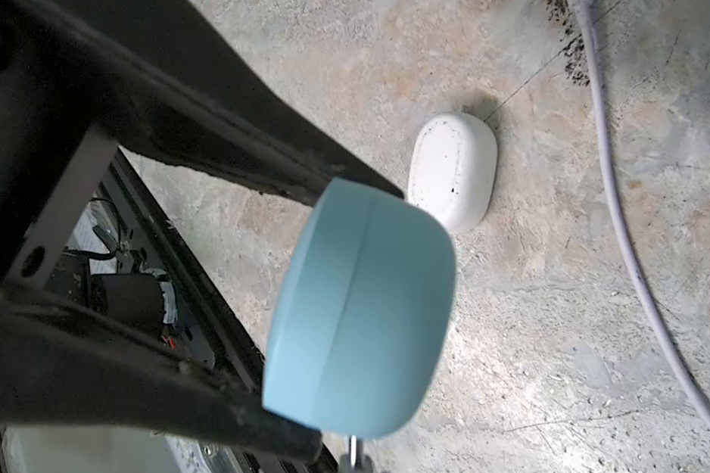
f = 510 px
### Looking at the picture, what's the actual width of the light blue charger? No need to be exact. Write numbers in words.
Twenty-six millimetres.

### Measure the light blue charger for me, longest side. No need to be exact. Write numbers in words.
Thirty-seven millimetres.

### Need depth of the light blue charger from the camera. No need to be exact. Write numbers in words.
Seventy-six millimetres.

